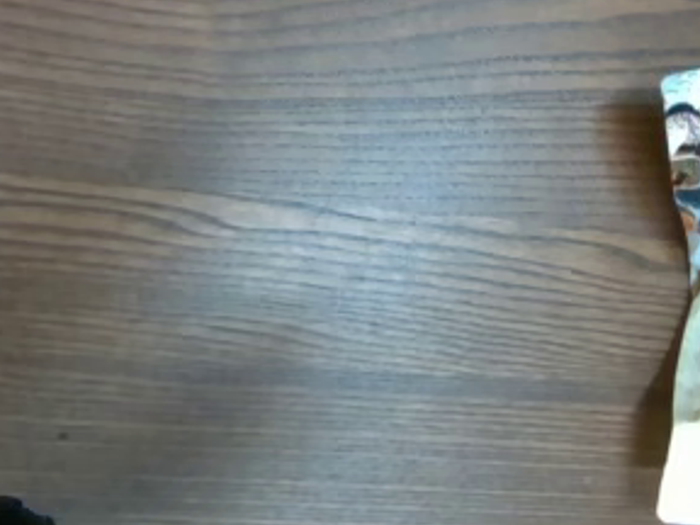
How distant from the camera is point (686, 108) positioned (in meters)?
0.345

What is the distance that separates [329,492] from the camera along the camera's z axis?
348 millimetres

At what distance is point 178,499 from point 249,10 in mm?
210

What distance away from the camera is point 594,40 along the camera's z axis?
372mm

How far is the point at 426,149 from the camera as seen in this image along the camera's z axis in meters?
0.357

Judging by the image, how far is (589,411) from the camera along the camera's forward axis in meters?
0.369

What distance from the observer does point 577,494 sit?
1.204 ft

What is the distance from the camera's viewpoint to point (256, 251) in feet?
1.130

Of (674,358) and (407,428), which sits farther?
(674,358)

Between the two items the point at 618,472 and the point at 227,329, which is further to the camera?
the point at 618,472

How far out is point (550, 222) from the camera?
0.367m

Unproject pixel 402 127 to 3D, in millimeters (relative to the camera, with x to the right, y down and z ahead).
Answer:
(24, -61, 355)

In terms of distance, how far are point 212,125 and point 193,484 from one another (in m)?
0.152

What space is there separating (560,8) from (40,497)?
314 millimetres

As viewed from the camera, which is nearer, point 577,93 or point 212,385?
point 212,385

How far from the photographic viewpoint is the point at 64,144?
333 mm

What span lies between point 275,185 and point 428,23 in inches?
4.03

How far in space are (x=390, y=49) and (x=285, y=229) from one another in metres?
0.094

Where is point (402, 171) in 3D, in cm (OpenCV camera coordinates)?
(2.4, -4.1, 35.5)

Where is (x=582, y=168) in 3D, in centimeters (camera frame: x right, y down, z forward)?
(11.1, -4.5, 37.0)

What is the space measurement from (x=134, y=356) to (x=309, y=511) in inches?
3.96
